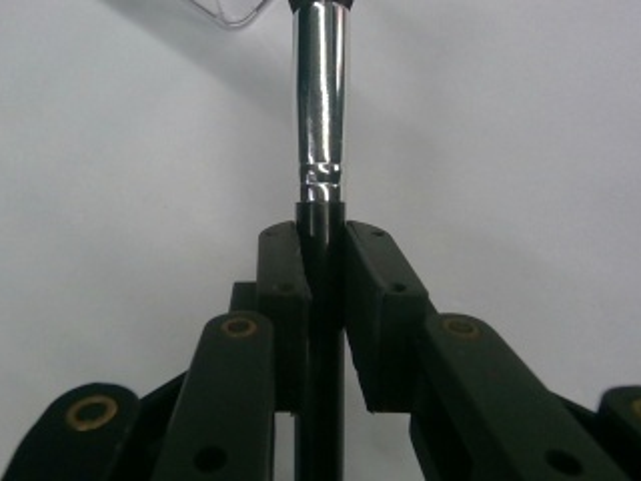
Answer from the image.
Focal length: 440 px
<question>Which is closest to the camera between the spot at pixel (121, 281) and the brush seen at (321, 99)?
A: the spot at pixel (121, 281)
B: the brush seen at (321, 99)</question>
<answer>B</answer>
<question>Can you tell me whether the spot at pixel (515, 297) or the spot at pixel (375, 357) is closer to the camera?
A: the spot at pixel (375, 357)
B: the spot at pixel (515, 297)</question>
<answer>A</answer>
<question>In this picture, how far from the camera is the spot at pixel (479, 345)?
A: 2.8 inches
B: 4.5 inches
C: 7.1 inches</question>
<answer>A</answer>
